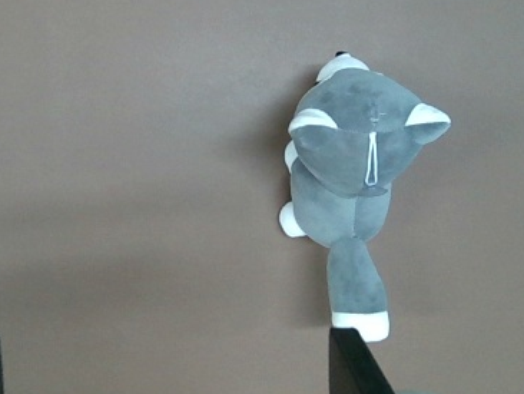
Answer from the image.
What's the sideways correction so the jaws line up with the toy at (360,126)? Give it in centimetres.
Answer: Right 14.7 cm
After going 75 cm forward, am I still short of the toy at (360,126)? Reply YES or NO.
Answer: NO
In the gripper frame, how far must I translate up or down so I'm aligned with the toy at (360,126)? Give it in centimetres.
Answer: Up 3.1 cm
